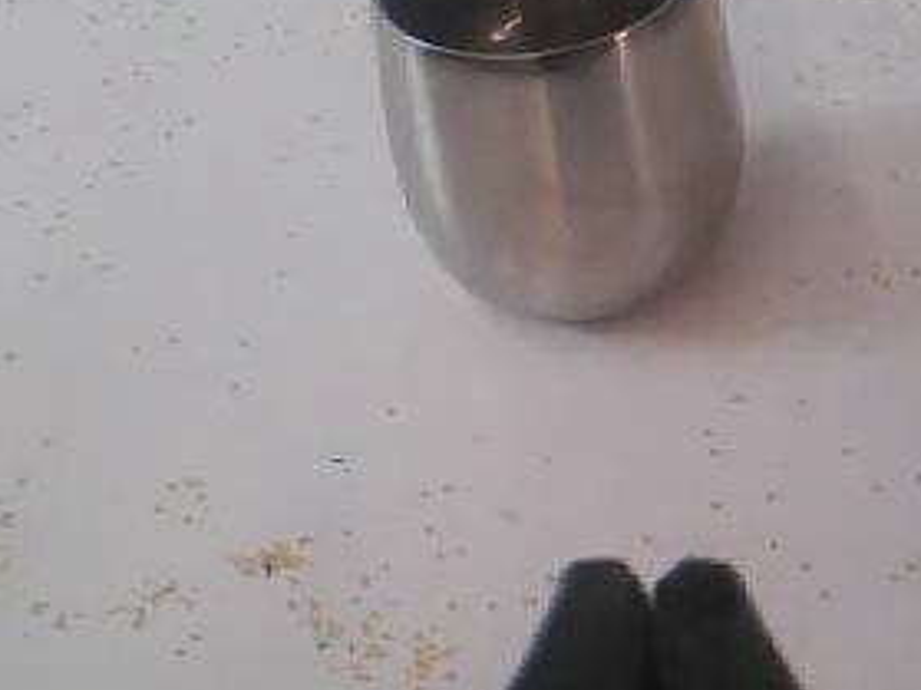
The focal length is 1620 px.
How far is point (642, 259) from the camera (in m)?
0.338
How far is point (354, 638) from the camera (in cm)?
29.8
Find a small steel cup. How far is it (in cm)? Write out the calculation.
Position in the image: (559, 103)
Edges: (389, 133), (729, 67)
Size in pixels = sqrt((729 - 389)^2 + (133 - 67)^2) = 346 px
Actual size ≈ 7.1 cm
Distance from the camera = focal length * actual size / size in pixels = 1620 * 7.1 / 346 = 33.2 cm
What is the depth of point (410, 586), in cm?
30.5
